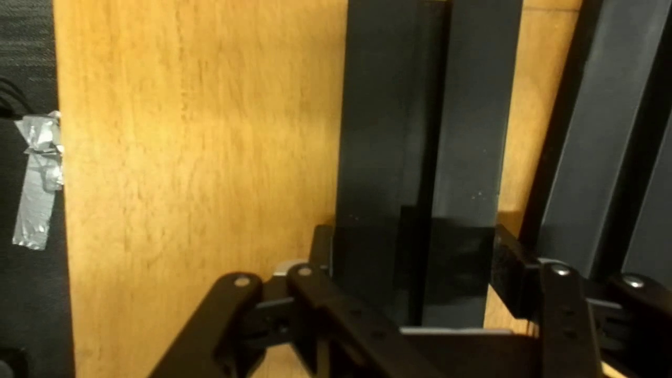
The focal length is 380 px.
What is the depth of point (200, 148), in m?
0.161
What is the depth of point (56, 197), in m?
0.245
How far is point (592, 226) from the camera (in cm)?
16.1
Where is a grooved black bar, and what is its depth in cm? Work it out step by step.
Position in the image: (484, 19)
Endpoints: (437, 158), (501, 165)
Size in pixels = √((501 − 437)² + (165 − 158)²) = 64 px
True size ≈ 2.6 cm
Distance from the camera = focal length × true size ÷ size in pixels = 380 × 2.6 ÷ 64 = 15.4 cm
